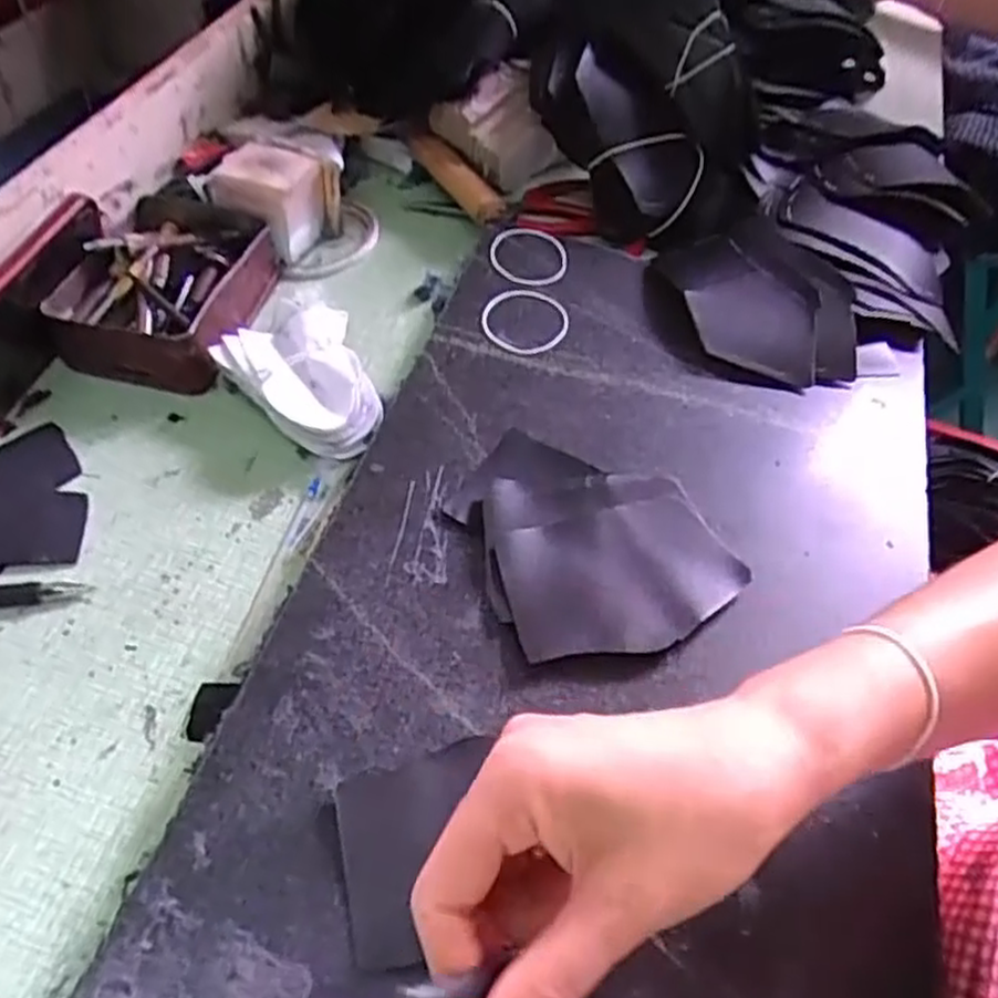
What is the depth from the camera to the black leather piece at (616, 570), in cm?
39.9
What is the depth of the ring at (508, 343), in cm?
51.6
